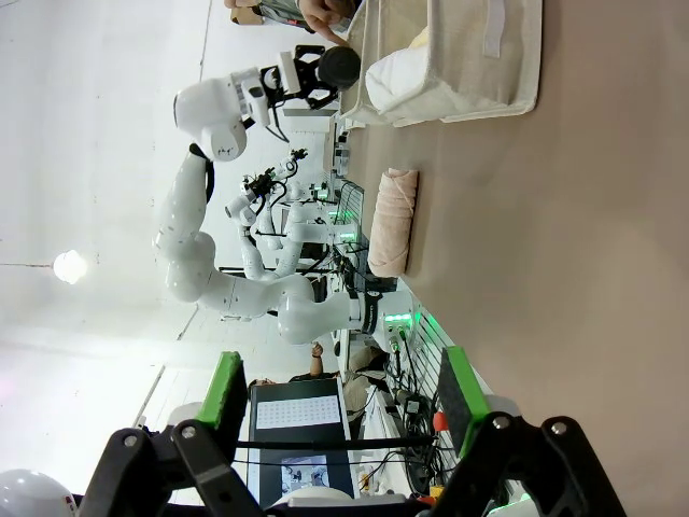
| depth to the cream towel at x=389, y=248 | 0.754 meters |
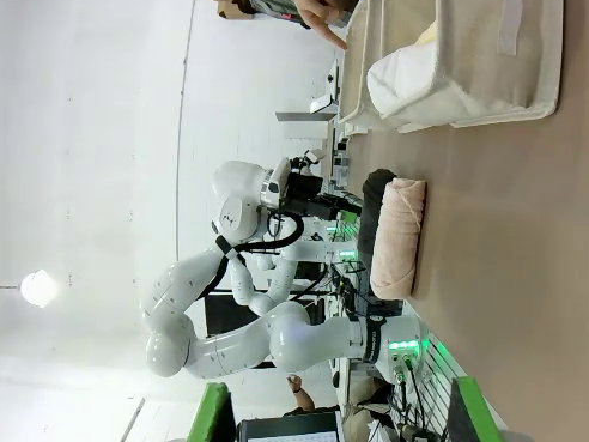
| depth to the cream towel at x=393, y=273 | 0.757 meters |
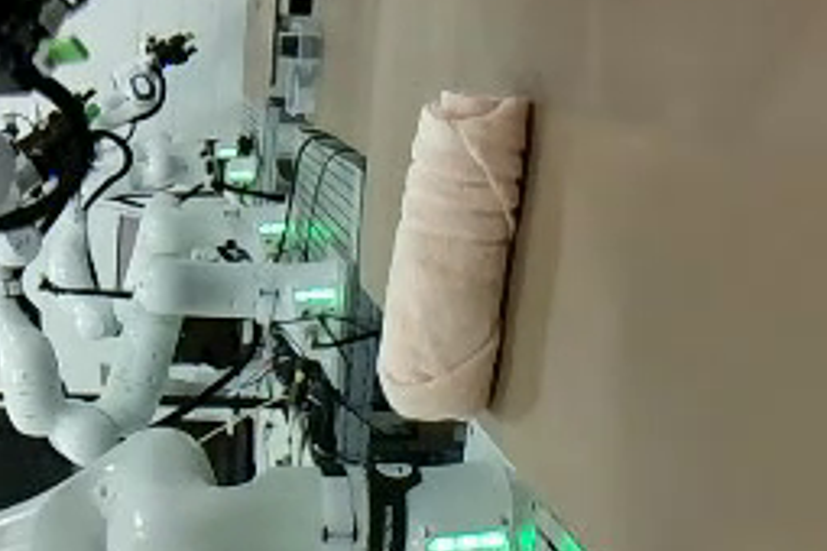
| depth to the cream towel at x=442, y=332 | 0.754 meters |
